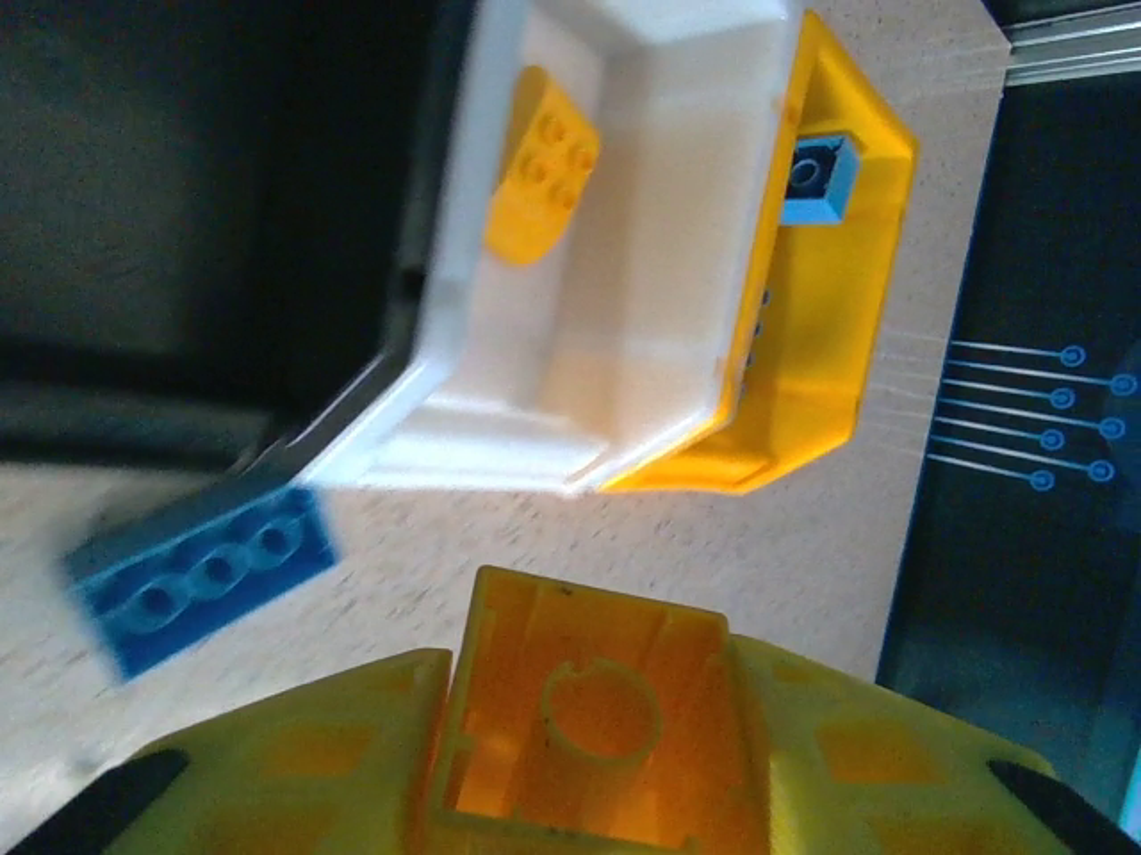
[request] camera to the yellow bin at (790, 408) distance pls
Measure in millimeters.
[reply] Its depth is about 336 mm.
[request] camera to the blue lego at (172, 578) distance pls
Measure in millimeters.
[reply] Its depth is about 180 mm.
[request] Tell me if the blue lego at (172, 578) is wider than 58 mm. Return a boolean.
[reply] False
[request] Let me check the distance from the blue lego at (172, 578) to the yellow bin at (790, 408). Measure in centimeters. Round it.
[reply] Roughly 27 cm.
